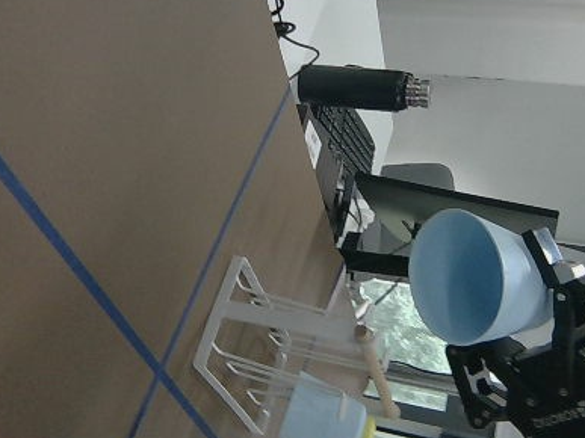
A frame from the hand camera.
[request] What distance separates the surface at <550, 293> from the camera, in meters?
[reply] 0.486
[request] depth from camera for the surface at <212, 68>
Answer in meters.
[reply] 0.662
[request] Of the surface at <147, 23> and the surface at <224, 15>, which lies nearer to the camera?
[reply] surface at <147, 23>
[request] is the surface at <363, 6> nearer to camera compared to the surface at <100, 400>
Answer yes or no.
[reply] no
